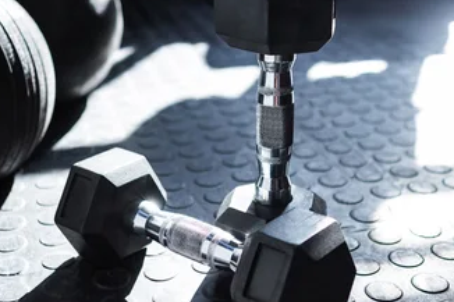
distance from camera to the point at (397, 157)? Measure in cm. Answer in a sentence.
Along the camera's viewing axis, the point at (397, 157) is 139.8 centimetres out.
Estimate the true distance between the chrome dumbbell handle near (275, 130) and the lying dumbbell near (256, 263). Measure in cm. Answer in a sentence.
A straight line from the chrome dumbbell handle near (275, 130) to the lying dumbbell near (256, 263) would be 13.2 centimetres long.
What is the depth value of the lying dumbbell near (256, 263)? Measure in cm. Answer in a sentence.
The lying dumbbell near (256, 263) sits 96.3 centimetres from the camera.
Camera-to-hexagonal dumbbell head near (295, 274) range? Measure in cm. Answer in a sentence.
The hexagonal dumbbell head near (295, 274) appears at a camera distance of 94.3 centimetres.
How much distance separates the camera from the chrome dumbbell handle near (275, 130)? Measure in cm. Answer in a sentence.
By my estimate, the chrome dumbbell handle near (275, 130) is 104.3 centimetres from the camera.
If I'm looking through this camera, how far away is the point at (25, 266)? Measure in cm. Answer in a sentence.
Looking through the camera, the point at (25, 266) is about 113.9 centimetres away.
